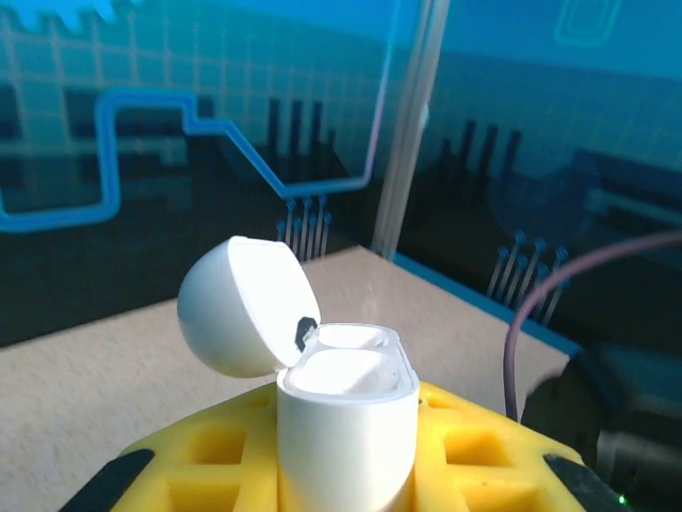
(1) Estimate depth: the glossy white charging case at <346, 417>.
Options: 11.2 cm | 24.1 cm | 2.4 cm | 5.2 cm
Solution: 5.2 cm
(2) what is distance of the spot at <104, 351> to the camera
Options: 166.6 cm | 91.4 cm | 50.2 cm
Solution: 50.2 cm
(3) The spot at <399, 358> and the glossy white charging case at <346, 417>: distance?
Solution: 2.6 cm
